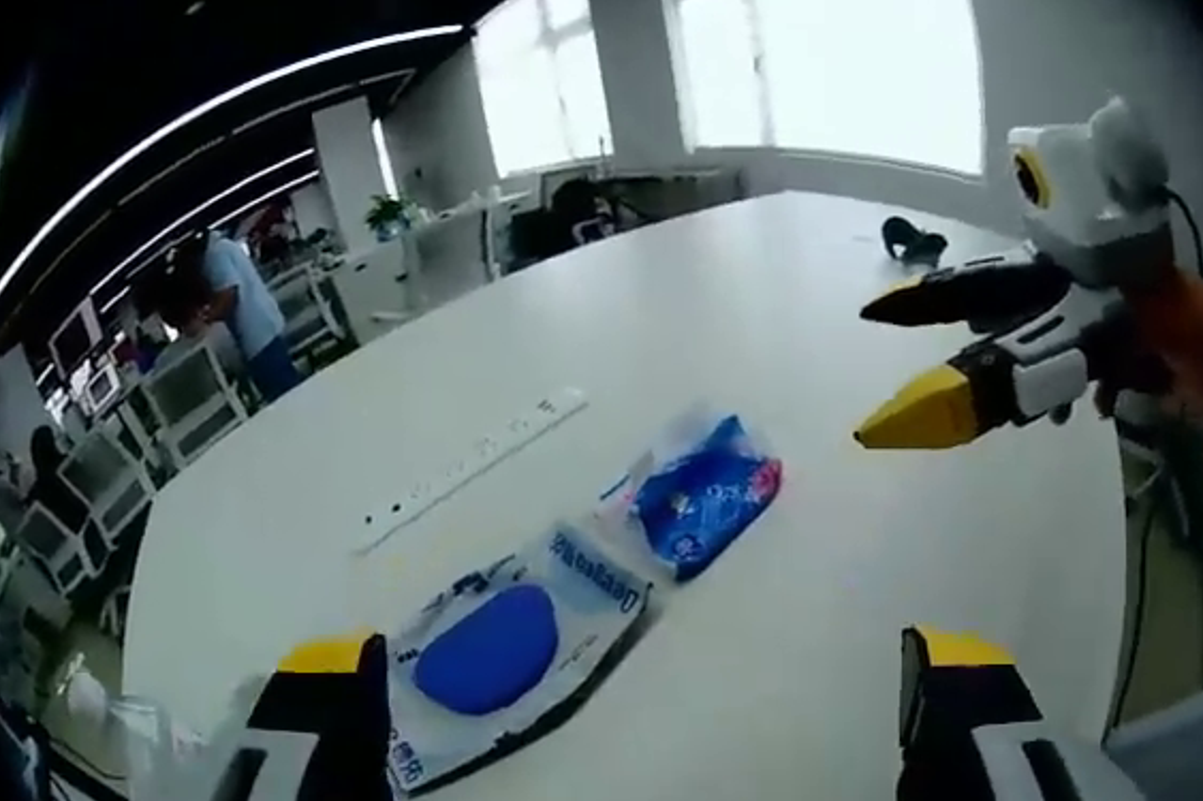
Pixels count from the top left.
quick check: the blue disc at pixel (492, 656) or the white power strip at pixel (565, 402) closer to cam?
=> the blue disc
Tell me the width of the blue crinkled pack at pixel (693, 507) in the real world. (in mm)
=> 72 mm
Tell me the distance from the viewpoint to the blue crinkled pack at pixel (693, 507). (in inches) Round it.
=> 13 in
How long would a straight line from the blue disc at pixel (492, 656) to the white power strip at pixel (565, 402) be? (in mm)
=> 305 mm
